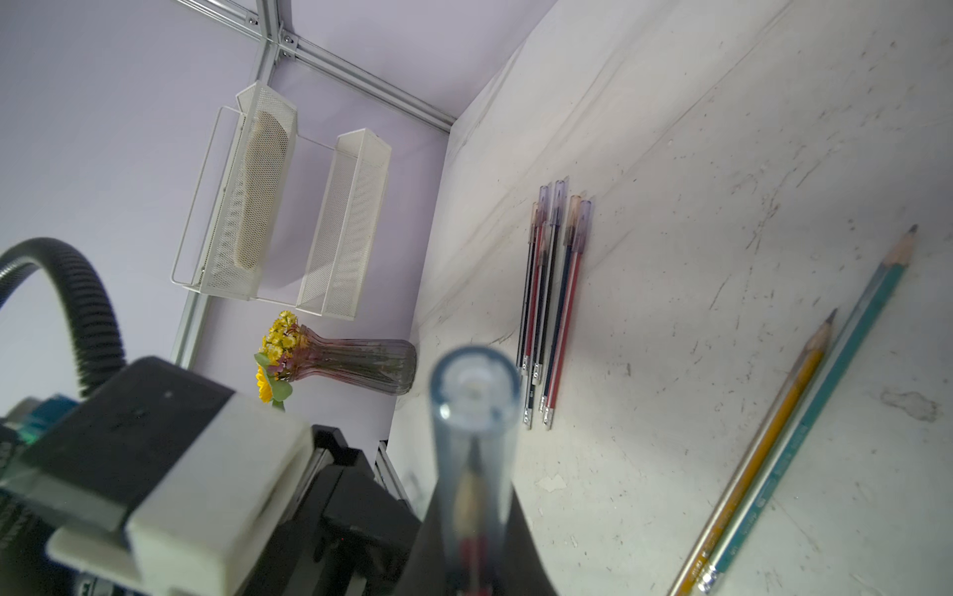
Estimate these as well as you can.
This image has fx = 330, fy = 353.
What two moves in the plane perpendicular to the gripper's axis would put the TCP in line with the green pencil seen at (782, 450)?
Aligning the claw with the green pencil seen at (782, 450) in the tool frame takes 14.7 centimeters to the right and 4.6 centimeters down.
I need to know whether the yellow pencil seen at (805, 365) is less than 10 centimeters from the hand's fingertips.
No.
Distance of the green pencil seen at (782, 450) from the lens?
The green pencil seen at (782, 450) lies at roughly 15.8 centimeters from the camera.
